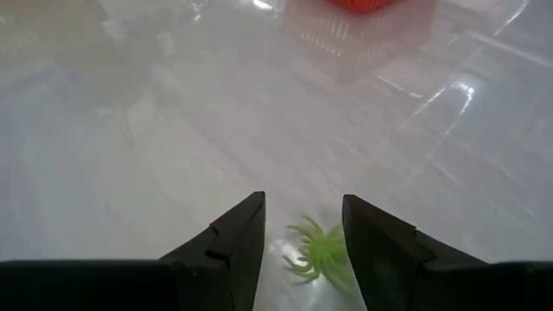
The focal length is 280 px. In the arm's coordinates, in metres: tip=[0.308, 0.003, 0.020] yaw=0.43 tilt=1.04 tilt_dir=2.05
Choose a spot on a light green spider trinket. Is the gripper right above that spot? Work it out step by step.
Light green spider trinket: pixel (322, 257)
Where the gripper would land: (309, 226)
Offset right in the picture ≈ 0.005 m
Offset up in the picture ≈ -0.013 m
Picture right, in the arm's axes = (cos(yaw), sin(yaw)) = (cos(0.43), sin(0.43)) = (0.909, 0.417)
Picture up, in the arm's axes = (-sin(yaw), cos(yaw)) = (-0.417, 0.909)
Move = offset right × picture right + offset up × picture up = 0.005 × (0.909, 0.417) + (-0.013) × (-0.417, 0.909) = (0.010, -0.010) m
New position = tip + move = (0.308, 0.003) + (0.010, -0.010) = (0.318, -0.007) m
Distance to move = √(0.010² + (-0.010)²) = 0.014 m
Lined up (within 0.02 m)? 0.014 < 0.02, so yes
